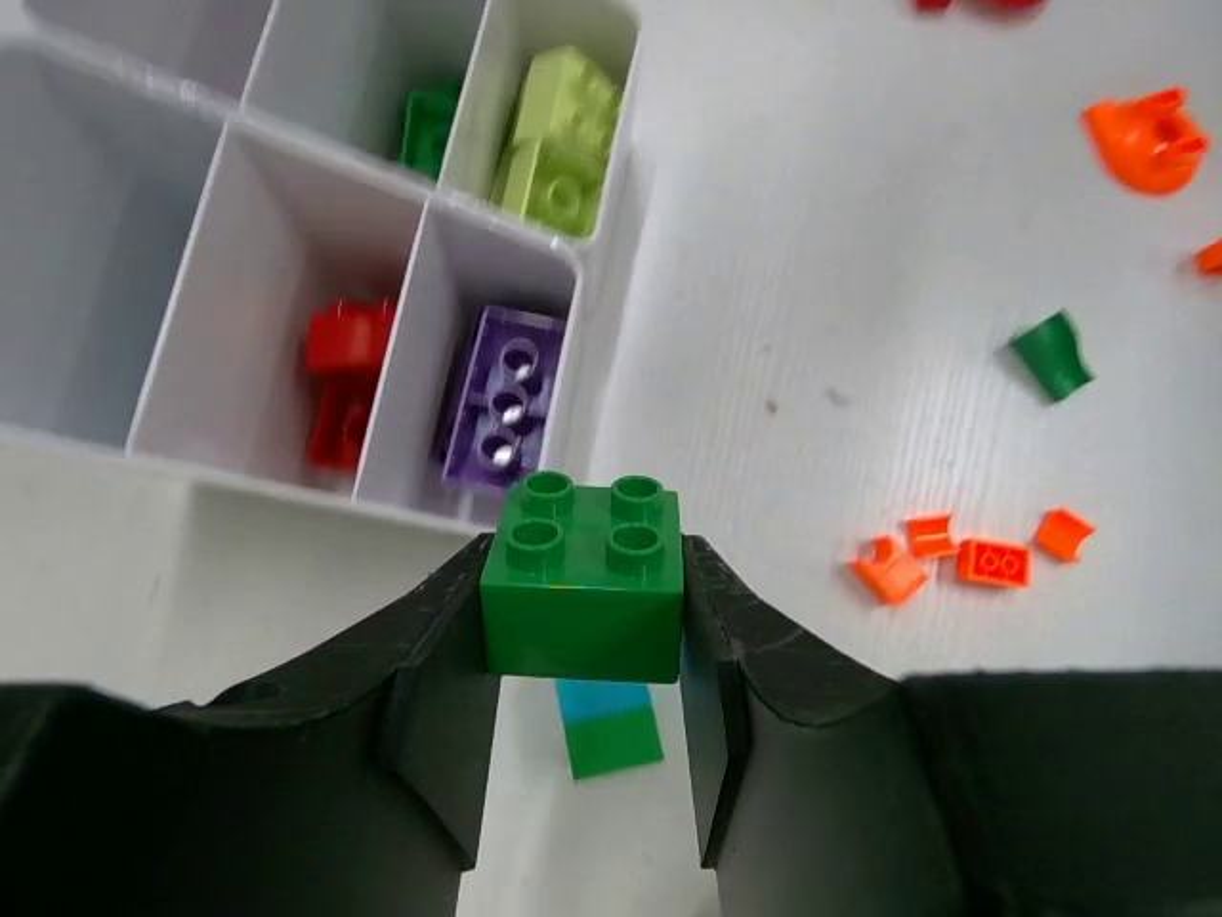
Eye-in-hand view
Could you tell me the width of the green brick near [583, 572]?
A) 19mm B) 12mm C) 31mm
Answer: C) 31mm
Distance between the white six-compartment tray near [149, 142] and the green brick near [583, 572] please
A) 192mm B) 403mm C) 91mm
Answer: A) 192mm
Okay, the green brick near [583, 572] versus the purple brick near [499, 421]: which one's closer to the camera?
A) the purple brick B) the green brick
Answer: B) the green brick
